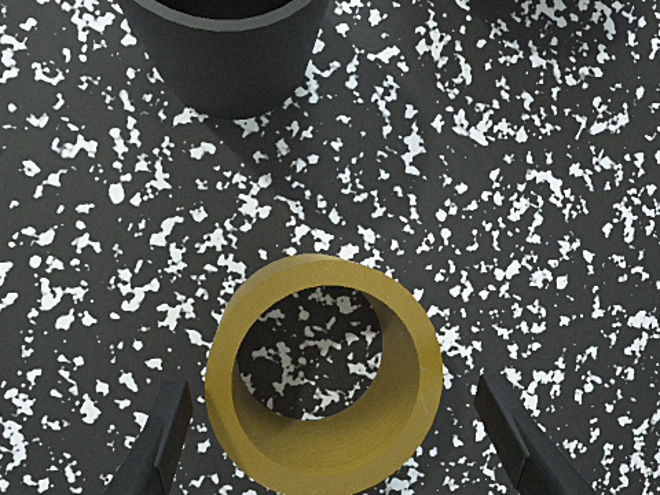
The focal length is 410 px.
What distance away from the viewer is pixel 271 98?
18.0 centimetres

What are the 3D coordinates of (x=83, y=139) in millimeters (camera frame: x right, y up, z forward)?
(-115, 50, 184)

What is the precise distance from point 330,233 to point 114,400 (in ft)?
0.436

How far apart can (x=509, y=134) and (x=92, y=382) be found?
247 mm

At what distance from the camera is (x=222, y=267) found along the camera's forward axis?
19.9 cm

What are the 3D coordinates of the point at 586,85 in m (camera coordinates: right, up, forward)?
(0.141, 0.089, 0.233)

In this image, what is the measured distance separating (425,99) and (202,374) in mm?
180

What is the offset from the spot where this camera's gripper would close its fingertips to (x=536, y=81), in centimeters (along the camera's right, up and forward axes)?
(11.0, 14.3, 7.9)

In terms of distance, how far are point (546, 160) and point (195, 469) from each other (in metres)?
0.246

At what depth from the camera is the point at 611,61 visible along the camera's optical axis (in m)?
0.235

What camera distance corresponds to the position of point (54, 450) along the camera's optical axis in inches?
7.34

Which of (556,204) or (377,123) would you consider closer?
(377,123)

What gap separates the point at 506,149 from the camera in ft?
0.739

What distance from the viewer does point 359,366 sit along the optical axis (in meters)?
0.214

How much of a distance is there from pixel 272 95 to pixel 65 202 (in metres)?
0.109

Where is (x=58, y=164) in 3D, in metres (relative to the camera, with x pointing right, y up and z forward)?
(-0.126, 0.039, 0.182)

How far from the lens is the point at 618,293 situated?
0.794 feet

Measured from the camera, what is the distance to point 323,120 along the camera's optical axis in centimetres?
20.6

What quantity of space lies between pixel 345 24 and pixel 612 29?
152 mm

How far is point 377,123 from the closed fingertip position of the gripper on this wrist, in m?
0.134

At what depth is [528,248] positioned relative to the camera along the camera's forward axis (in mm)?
230
